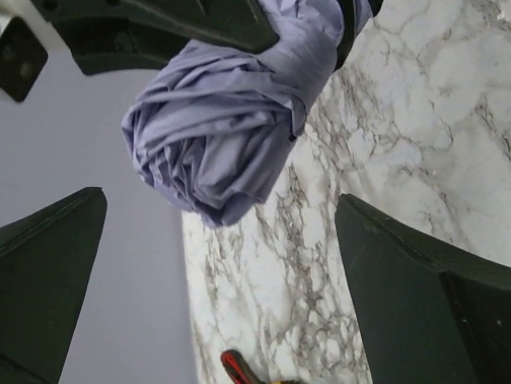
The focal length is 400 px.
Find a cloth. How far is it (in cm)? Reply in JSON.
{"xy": [212, 130], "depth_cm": 15.9}
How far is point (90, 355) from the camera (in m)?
0.670
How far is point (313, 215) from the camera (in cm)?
55.7
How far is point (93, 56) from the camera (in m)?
0.236
